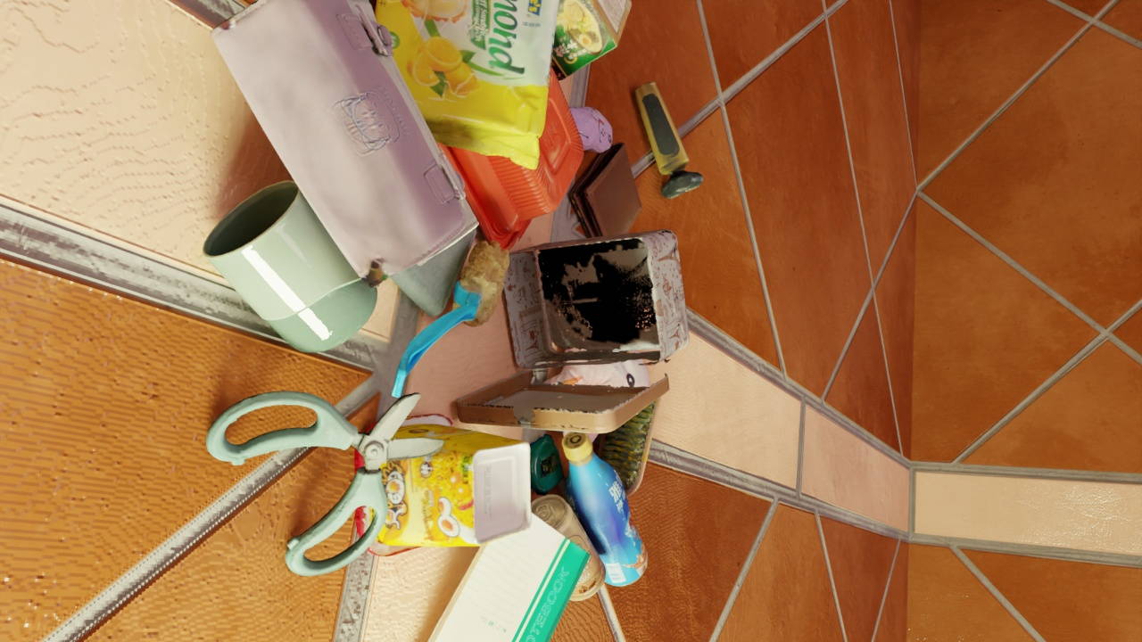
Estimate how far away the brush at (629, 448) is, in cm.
100.9
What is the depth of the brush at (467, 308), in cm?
70.2
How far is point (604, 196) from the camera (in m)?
1.010
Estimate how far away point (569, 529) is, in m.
0.858
